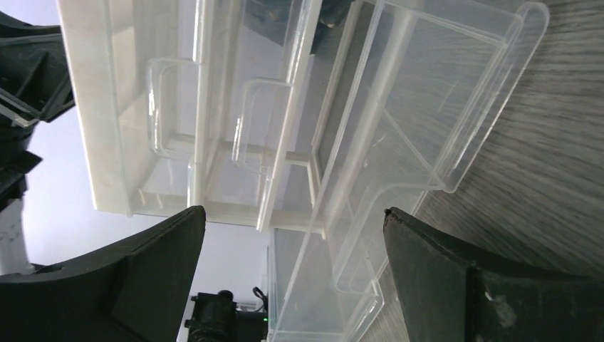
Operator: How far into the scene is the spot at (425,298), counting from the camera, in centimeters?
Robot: I'd say 10.0 cm.
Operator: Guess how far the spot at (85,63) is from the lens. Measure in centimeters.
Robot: 20.6 cm, roughly.
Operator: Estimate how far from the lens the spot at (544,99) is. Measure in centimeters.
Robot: Approximately 10.4 cm.
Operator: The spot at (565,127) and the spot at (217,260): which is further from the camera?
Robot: The spot at (217,260) sits farther back.
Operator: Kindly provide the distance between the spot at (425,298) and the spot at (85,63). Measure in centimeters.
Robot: I'd say 24.3 cm.
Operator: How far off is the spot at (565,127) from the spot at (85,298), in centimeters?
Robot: About 14.0 cm, straight-line.
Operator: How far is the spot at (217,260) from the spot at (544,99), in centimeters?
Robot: 87.5 cm or so.
